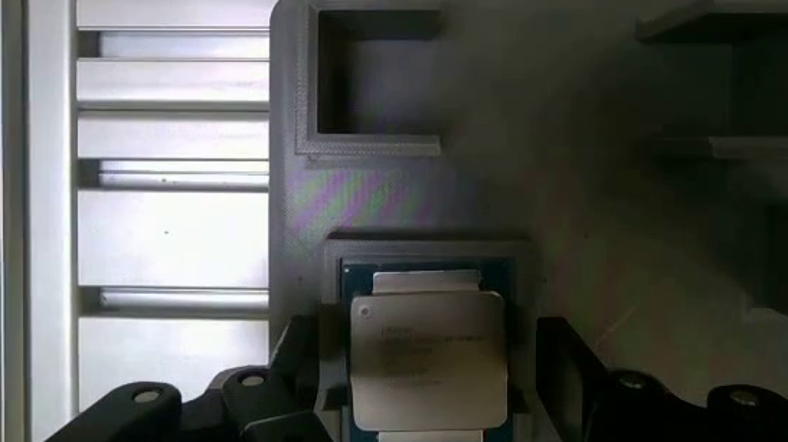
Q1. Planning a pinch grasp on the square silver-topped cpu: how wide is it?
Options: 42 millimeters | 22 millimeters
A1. 42 millimeters

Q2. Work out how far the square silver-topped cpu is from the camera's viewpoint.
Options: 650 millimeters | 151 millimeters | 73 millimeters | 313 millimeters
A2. 151 millimeters

